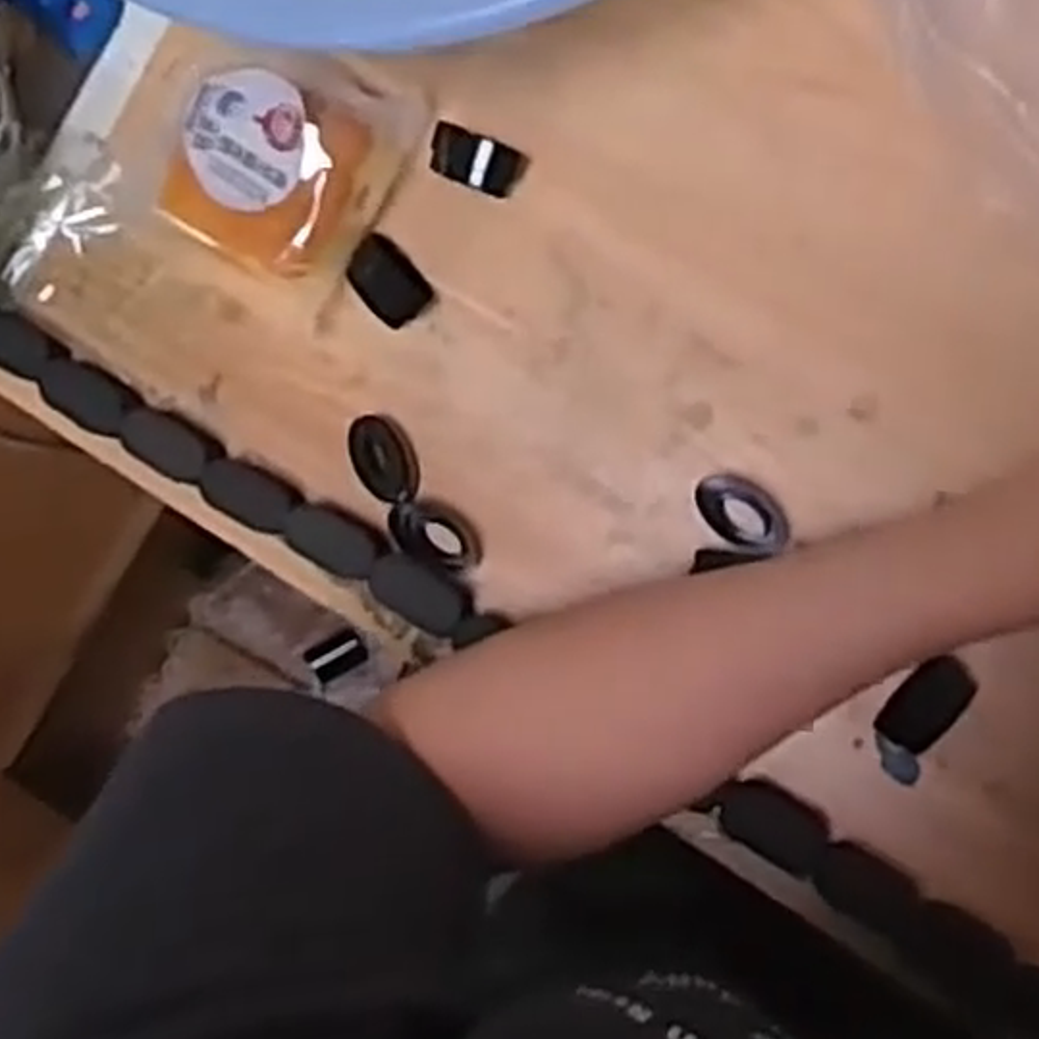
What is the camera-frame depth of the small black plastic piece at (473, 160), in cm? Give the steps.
Opposite edges: (431, 139), (524, 174)
Actual size across the view ~ 3.6 cm
Apparent size = sqrt((524 - 431)**2 + (174 - 139)**2) = 99 px
Focal length ~ 1350 px
Distance = focal length * actual size / apparent size = 1350 * 3.6 / 99 = 49.1 cm
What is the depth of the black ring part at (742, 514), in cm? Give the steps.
Opposite edges: (706, 476), (781, 551)
Actual size across the view ~ 3.7 cm
Apparent size = sqrt((781 - 706)**2 + (551 - 476)**2) = 106 px
Distance = focal length * actual size / apparent size = 1350 * 3.7 / 106 = 47.1 cm
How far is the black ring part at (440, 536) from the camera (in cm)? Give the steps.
Opposite edges: (388, 513), (482, 551)
Actual size across the view ~ 3.7 cm
Apparent size = sqrt((482 - 388)**2 + (551 - 513)**2) = 101 px
Distance = focal length * actual size / apparent size = 1350 * 3.7 / 101 = 49.5 cm
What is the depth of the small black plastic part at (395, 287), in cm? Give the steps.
Opposite edges: (357, 245), (416, 319)
Actual size across the view ~ 3.4 cm
Apparent size = sqrt((416 - 357)**2 + (319 - 245)**2) = 95 px
Distance = focal length * actual size / apparent size = 1350 * 3.4 / 95 = 48.3 cm
